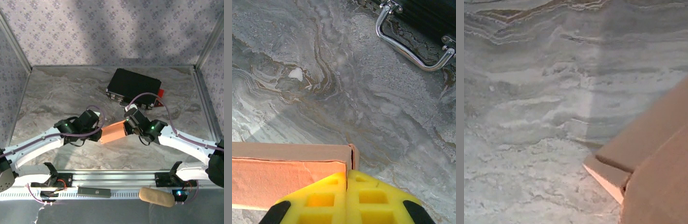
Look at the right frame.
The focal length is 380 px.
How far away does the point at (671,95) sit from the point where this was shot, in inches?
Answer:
about 7.9 inches
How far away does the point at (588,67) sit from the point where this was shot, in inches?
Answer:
about 8.2 inches
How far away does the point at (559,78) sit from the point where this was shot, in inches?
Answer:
about 8.1 inches
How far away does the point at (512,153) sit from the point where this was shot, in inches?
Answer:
about 8.0 inches
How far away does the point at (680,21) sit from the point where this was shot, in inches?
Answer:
about 8.3 inches
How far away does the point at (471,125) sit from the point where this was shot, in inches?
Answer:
about 8.0 inches
